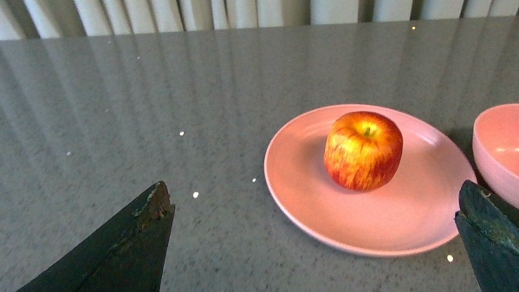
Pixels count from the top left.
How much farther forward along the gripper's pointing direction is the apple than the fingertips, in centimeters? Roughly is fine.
16
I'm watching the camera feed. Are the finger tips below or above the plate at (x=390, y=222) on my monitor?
above
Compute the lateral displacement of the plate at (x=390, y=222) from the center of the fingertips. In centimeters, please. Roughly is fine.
9 right
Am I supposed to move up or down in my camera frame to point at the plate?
down
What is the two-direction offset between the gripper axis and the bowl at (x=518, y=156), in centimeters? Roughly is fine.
24 right, 15 down
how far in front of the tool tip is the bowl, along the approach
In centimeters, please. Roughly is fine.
21
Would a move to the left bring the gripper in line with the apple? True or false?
false
